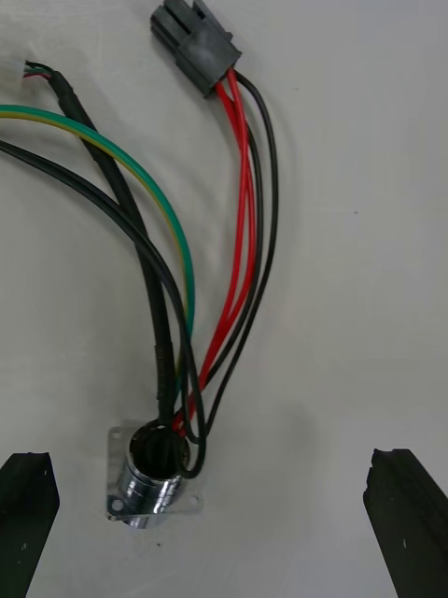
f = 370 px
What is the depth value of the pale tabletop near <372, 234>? 143 mm
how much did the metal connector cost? can't tell from the photo
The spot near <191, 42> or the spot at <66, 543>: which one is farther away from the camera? the spot at <66, 543>
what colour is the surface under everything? it's a pale grey or off-white colour.
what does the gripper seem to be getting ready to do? it looks like it's about to handle a bundle of wires with connectors on it.
